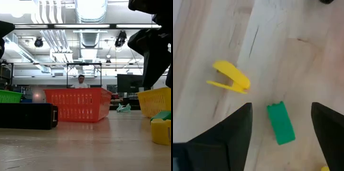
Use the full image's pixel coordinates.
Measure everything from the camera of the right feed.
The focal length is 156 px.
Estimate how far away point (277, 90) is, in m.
0.16
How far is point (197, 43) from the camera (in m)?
0.16
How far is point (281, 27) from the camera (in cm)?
16.9
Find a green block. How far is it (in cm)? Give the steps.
Position in the image: (280, 124)
Endpoints: (274, 103), (287, 142)
Size in the image = √((287 - 274)² + (142 - 103)²) = 41 px
Physical size ≈ 3.7 cm
Distance from the camera = focal length × physical size / size in the image = 156 × 3.7 / 41 = 14.1 cm
